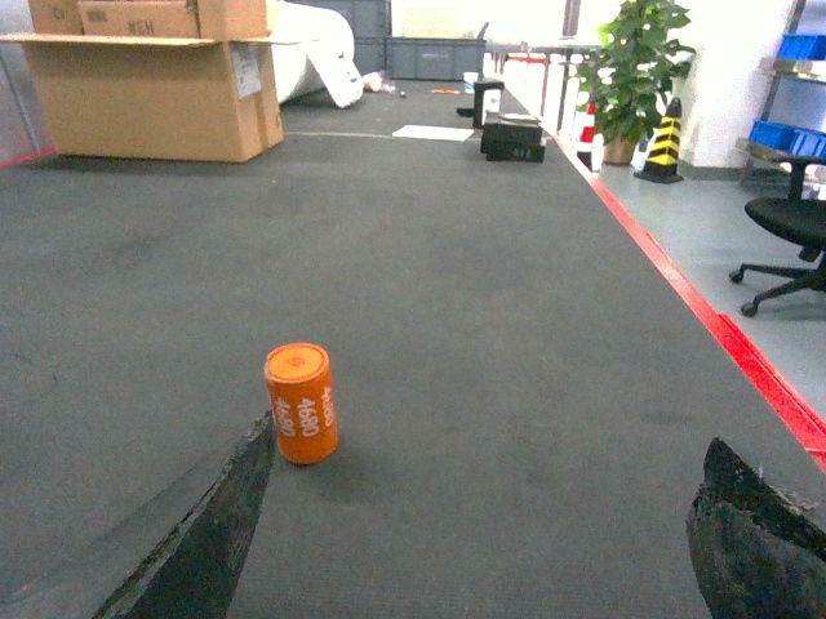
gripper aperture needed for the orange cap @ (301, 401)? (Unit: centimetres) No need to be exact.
4cm
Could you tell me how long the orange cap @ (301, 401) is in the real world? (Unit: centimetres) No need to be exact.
9cm
